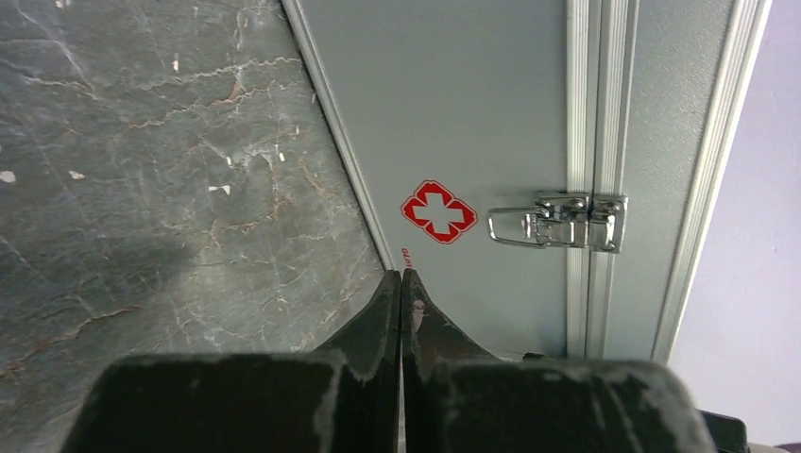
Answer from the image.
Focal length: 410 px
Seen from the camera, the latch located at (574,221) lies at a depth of 0.17 m.
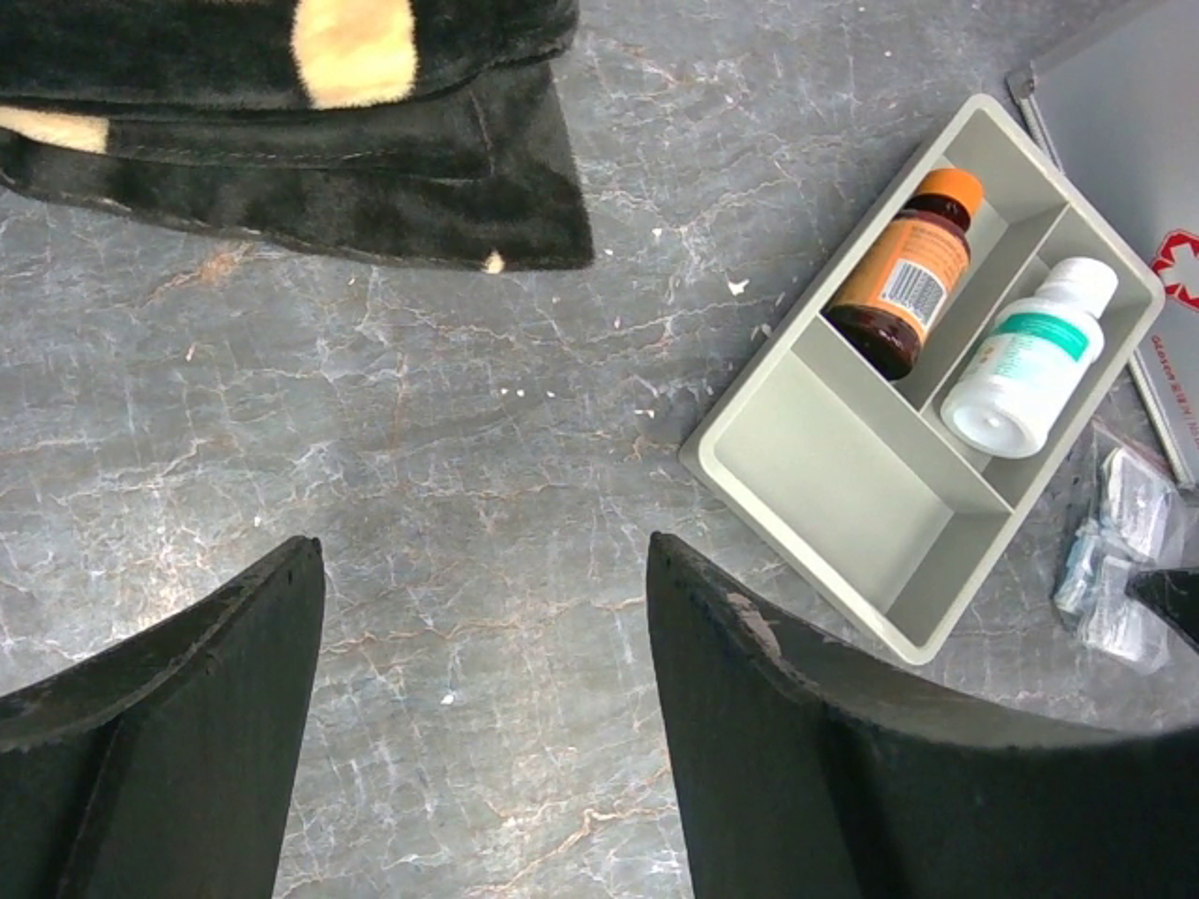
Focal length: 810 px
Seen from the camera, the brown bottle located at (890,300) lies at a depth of 0.35 m.
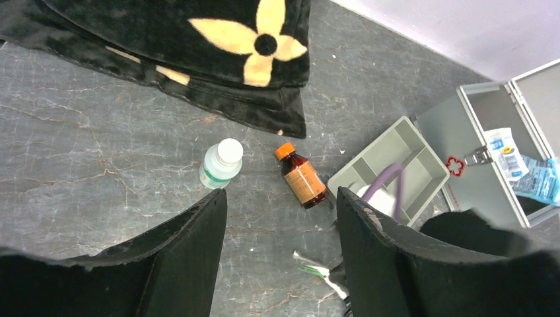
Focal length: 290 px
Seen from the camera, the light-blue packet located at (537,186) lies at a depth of 0.50 m.
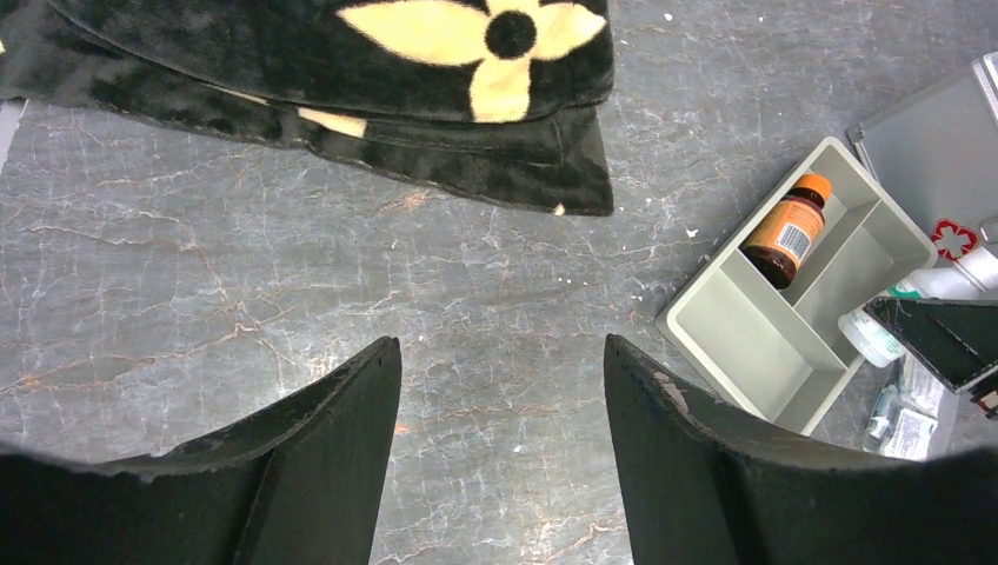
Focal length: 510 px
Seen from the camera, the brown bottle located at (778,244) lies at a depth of 0.39 m.
